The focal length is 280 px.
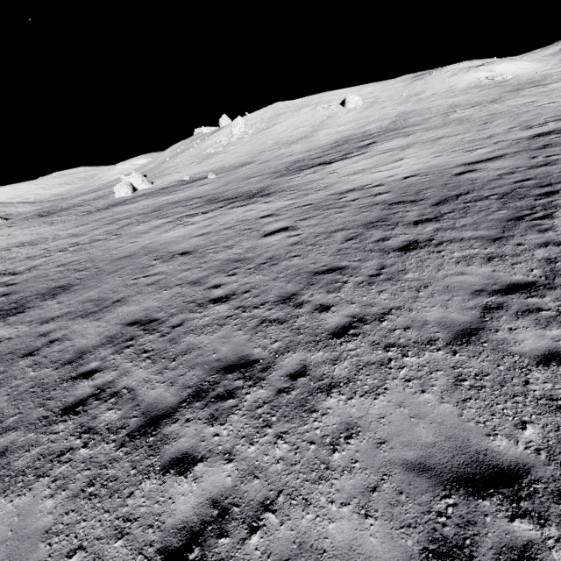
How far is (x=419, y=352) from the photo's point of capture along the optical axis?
16.1ft

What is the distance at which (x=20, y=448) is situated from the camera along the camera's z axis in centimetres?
521

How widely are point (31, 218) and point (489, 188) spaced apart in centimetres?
5778

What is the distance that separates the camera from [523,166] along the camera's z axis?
12.5 meters

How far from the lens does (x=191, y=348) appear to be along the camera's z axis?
21.8 ft

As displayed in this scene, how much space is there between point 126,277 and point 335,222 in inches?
374

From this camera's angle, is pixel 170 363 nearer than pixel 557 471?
No

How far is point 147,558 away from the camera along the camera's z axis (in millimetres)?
3260

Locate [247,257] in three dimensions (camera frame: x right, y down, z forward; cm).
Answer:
(-129, -91, 1102)

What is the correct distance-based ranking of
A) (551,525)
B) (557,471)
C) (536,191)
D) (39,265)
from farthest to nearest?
(39,265), (536,191), (557,471), (551,525)

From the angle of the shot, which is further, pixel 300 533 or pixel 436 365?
pixel 436 365

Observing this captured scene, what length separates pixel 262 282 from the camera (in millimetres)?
8773

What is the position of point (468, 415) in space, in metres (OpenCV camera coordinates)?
(2.54, 1.82, 3.79)

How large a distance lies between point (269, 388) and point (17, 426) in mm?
5342

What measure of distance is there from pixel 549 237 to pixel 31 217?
6143cm

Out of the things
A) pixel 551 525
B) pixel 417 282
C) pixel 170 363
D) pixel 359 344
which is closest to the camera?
pixel 551 525

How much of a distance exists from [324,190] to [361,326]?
13366 mm

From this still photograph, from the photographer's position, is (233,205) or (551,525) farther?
(233,205)

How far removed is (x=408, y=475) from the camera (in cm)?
335

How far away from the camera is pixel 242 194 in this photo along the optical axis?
2306cm

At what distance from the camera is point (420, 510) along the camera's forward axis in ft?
9.99

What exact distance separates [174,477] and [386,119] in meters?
49.0

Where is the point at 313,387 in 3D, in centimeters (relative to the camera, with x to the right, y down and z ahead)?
(56, 184, 480)
